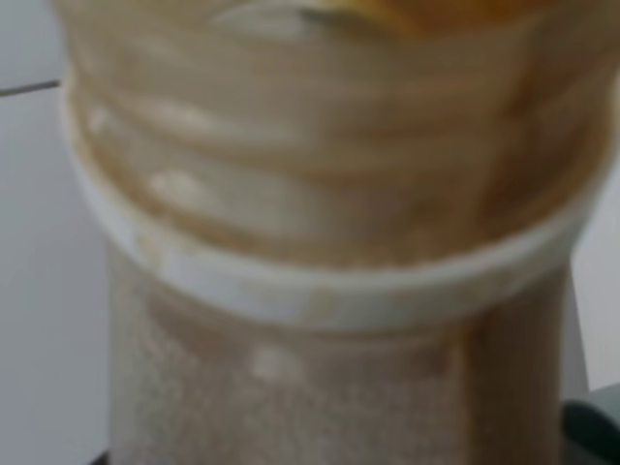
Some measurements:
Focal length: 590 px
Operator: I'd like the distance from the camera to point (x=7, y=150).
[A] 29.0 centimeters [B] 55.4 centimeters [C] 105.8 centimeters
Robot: A
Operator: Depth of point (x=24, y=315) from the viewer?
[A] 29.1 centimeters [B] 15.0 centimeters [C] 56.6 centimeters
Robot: A
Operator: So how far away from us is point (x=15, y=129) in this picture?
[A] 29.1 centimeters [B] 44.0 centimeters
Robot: A
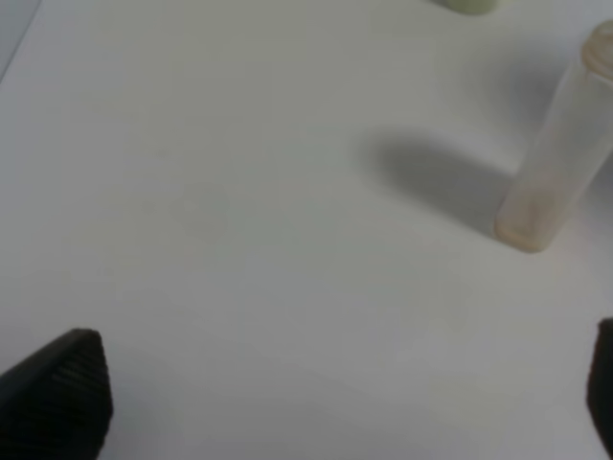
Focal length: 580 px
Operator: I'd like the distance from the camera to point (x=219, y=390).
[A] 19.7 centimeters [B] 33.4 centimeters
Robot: B
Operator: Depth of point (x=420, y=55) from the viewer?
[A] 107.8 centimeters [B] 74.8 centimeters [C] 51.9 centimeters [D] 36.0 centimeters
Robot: C
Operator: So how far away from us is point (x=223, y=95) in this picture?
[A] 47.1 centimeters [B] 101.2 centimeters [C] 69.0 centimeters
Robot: A
